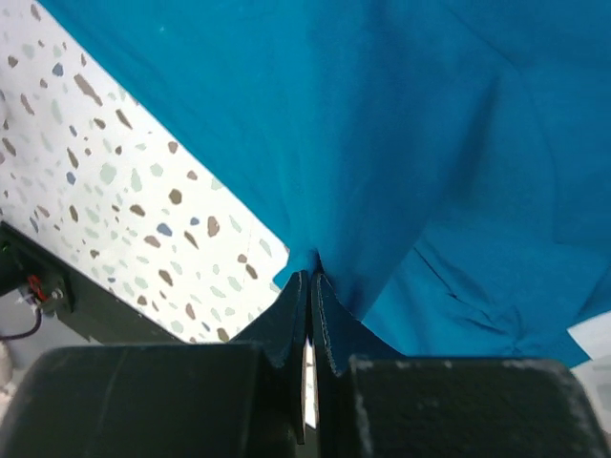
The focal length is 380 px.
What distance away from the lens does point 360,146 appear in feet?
0.603

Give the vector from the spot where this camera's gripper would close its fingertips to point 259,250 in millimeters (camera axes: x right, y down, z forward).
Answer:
(-39, -6, 130)

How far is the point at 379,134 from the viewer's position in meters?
0.181

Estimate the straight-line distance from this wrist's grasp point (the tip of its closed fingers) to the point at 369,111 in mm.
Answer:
88

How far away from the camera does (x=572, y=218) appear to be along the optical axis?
0.549 feet

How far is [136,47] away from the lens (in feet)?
0.791

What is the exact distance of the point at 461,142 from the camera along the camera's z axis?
0.174m

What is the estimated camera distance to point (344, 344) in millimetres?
77

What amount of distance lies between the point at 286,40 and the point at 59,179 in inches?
11.92

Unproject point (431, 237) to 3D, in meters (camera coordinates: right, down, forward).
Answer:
(0.064, 0.001, 0.203)

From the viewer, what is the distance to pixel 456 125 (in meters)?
0.172

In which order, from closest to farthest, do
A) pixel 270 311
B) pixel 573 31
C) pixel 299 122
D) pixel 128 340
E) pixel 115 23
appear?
pixel 270 311 < pixel 573 31 < pixel 299 122 < pixel 115 23 < pixel 128 340

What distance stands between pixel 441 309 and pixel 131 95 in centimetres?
24.9

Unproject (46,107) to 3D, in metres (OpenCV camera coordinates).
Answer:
(-0.234, -0.112, 0.325)

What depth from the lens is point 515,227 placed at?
7.16 inches

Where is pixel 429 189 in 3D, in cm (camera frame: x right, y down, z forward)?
(5.7, -2.2, 18.3)

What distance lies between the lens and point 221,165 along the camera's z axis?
250mm

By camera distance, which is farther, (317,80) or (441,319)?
(441,319)

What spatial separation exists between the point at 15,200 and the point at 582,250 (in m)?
0.550

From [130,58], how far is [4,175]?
295mm

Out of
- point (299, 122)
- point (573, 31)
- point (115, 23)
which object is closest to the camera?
point (573, 31)

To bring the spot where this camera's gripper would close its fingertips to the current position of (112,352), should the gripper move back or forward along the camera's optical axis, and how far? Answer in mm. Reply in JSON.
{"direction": "back", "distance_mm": 116}

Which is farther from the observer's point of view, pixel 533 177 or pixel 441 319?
pixel 441 319

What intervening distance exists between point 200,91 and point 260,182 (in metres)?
0.068

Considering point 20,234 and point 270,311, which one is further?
point 20,234

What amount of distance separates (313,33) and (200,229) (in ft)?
0.585

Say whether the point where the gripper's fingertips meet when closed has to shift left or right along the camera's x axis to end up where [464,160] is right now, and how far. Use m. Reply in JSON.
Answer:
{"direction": "right", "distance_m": 0.073}
